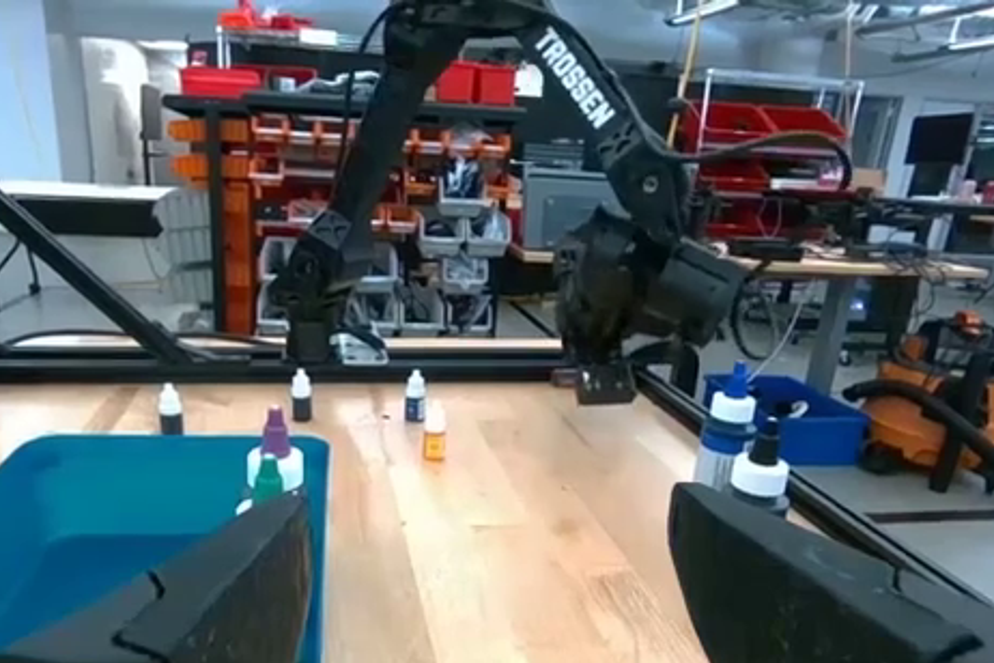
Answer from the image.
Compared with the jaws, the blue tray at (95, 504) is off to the left.
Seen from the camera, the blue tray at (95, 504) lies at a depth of 0.44 metres.
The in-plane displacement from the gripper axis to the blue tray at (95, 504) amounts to 0.22 metres to the left and 0.17 metres down.
